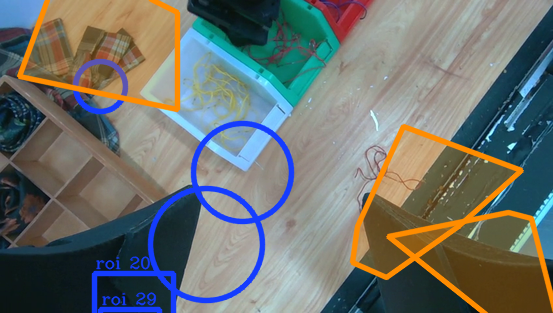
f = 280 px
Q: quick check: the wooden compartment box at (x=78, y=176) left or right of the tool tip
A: left
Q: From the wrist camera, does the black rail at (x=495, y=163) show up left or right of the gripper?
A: right
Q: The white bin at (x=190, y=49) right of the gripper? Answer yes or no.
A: no
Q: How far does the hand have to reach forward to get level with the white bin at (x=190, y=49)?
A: 11.9 inches
